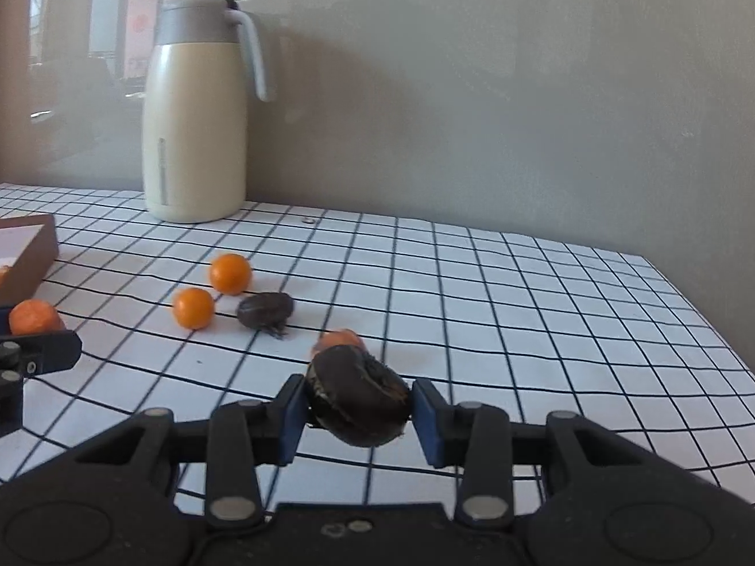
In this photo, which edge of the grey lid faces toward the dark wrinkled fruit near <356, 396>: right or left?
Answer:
right
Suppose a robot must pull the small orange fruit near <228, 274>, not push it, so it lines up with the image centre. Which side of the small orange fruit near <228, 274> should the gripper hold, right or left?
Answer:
right
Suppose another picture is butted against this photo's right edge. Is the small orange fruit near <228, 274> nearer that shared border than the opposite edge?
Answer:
no
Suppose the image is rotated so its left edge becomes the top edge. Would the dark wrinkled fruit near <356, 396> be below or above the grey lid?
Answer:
below
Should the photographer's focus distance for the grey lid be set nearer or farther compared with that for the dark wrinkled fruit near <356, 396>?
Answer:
farther
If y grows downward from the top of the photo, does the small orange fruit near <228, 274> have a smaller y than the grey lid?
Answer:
no
